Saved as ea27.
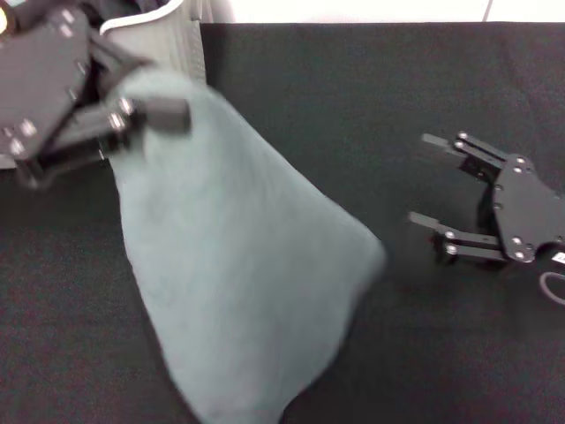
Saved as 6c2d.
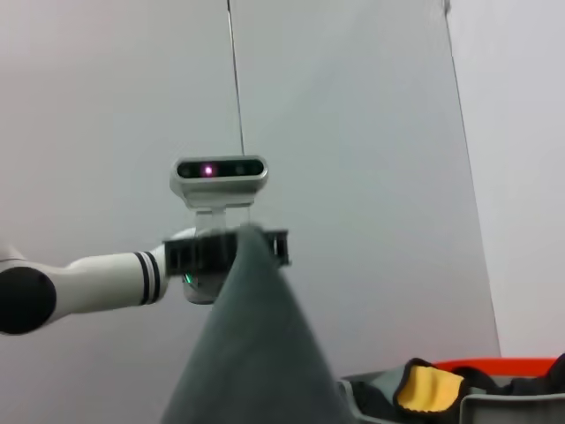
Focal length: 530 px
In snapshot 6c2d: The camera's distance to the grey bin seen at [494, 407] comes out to 17in.
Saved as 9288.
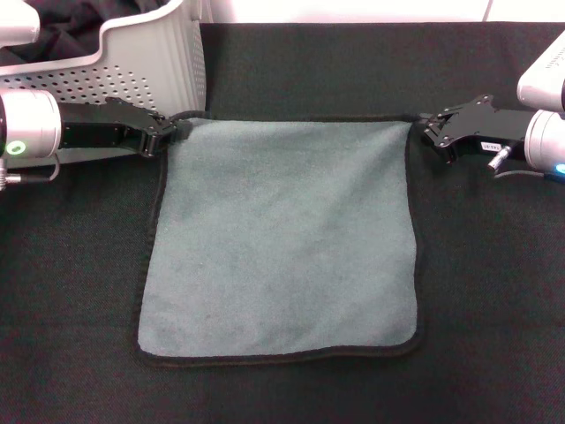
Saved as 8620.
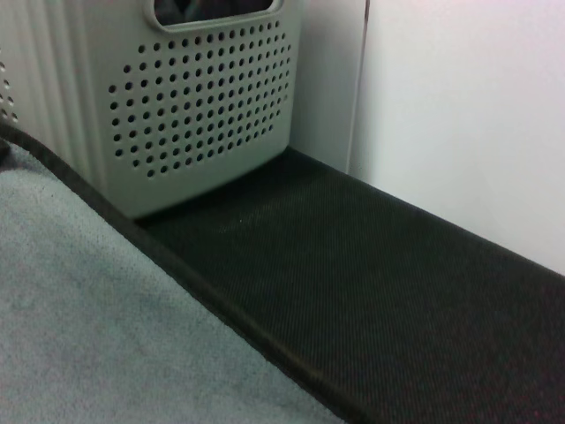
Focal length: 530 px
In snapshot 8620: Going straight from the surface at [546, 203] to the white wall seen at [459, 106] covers 4in.
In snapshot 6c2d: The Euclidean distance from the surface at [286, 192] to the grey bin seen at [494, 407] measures 18in.
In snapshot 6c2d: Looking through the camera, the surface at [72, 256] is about 28in away.
